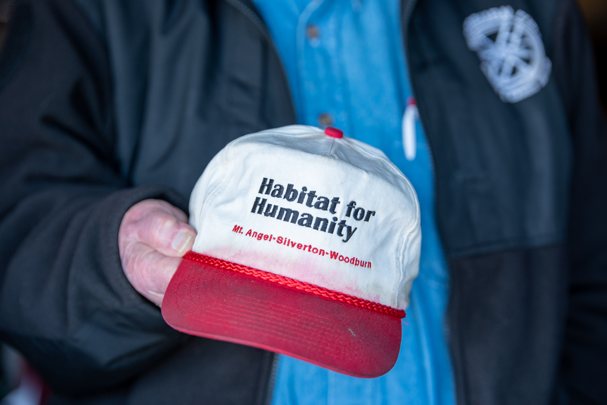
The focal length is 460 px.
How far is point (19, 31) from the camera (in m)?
0.457
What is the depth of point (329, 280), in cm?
33.4
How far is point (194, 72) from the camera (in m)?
0.500
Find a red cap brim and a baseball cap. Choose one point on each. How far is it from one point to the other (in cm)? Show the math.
Red cap brim: pixel (280, 320), depth ≈ 31.3 cm
Baseball cap: pixel (301, 251), depth ≈ 33.4 cm
Offset in the image plane ≈ 4.7 cm
Depth offset = 33.4 - 31.3 = 2.1 cm
Straight-line distance = √(offset in the image plane² + depth offset²) = √(4.7² + 2.1²) = 5.1 cm
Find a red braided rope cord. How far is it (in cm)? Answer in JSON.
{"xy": [294, 283], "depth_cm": 33.2}
